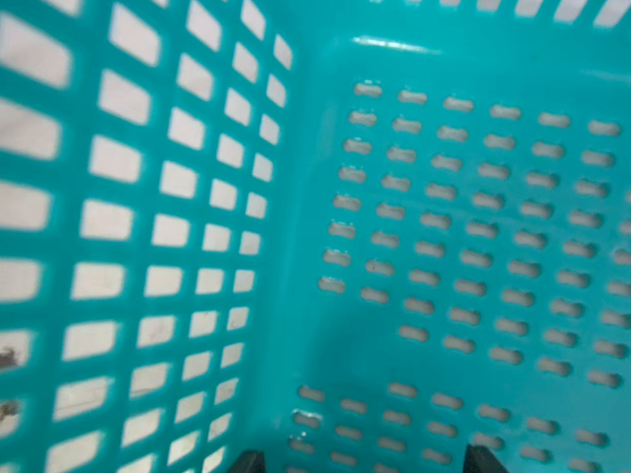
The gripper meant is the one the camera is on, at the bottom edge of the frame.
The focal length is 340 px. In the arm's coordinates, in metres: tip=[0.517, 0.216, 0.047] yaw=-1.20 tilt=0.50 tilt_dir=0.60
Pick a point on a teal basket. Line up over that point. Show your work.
Teal basket: at (354, 225)
Where the gripper would land: (365, 426)
Gap right in the image ≈ -0.003 m
Gap up in the image ≈ 0.066 m
Image right, in the arm's axes = (cos(yaw), sin(yaw)) = (cos(-1.20), sin(-1.20)) = (0.362, -0.932)
Image up, in the arm's axes = (-sin(yaw), cos(yaw)) = (0.932, 0.362)
Move = gap right × image right + gap up × image up = -0.003 × (0.362, -0.932) + 0.066 × (0.932, 0.362) = (0.060, 0.027) m
New position = tip + move = (0.517, 0.216) + (0.060, 0.027) = (0.577, 0.243) m
Length of the move = √(0.060² + 0.027²) = 0.066 m
Lined up already (within 0.02 m)? 0.066 ≥ 0.02, so no
